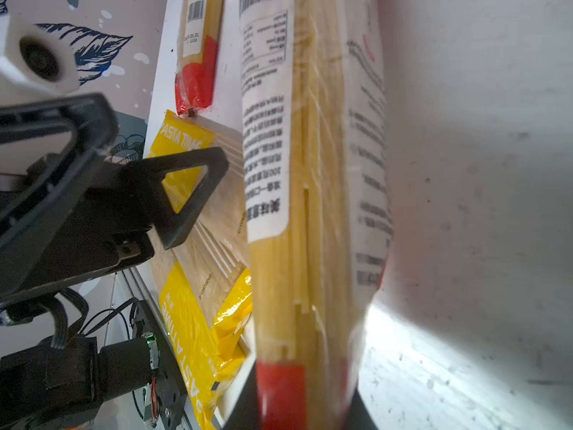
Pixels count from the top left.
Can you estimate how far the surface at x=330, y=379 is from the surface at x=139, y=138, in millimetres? 634 mm.
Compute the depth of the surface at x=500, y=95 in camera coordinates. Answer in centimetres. 10.4 cm.
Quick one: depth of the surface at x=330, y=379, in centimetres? 5.9 cm.
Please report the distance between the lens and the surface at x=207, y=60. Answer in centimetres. 29.7 cm.
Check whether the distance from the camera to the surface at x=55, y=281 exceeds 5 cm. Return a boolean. True
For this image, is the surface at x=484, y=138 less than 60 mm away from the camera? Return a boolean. False
